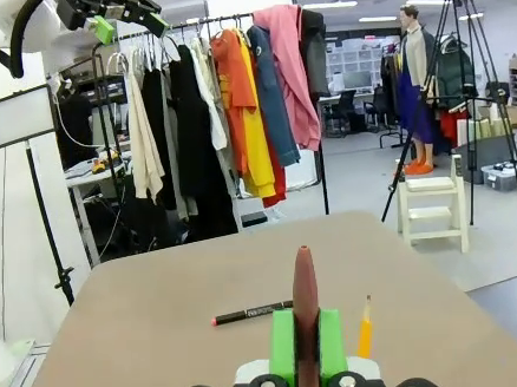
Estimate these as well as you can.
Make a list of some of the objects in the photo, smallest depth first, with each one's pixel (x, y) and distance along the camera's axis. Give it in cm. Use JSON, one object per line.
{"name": "orange shirt", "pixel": [236, 93], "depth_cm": 179.6}
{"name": "pink garment", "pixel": [282, 21], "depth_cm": 183.1}
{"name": "yellow garment", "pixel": [260, 178], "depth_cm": 188.6}
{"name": "white step stool", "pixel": [453, 185], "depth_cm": 266.2}
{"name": "clothed mannequin", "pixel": [420, 163], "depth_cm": 452.9}

